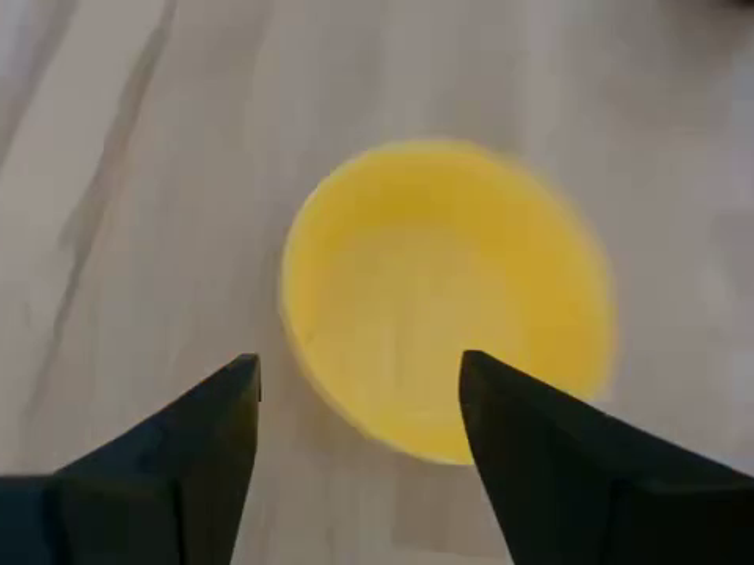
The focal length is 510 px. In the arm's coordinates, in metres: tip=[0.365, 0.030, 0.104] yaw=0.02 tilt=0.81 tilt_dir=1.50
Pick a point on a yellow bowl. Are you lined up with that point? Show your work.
Yellow bowl: at (442, 266)
Where the gripper would land if lowered vertically: (308, 443)
Error right in the picture: about 0.059 m
Error up in the picture: about 0.076 m
Picture right, in the arm's axes = (cos(yaw), sin(yaw)) = (cos(0.02), sin(0.02)) = (1.000, 0.020)
Picture up, in the arm's axes = (-sin(yaw), cos(yaw)) = (-0.020, 1.000)
Move = error right * picture right + error up * picture up = 0.059 * (1.000, 0.020) + 0.076 * (-0.020, 1.000) = (0.057, 0.077) m
Target = tip + move = (0.365, 0.030) + (0.057, 0.077) = (0.422, 0.107) m
Length of the move = sqrt(0.057^2 + 0.077^2) = 0.096 m
Lined up (within 0.02 m)? 0.096 >= 0.02, so no
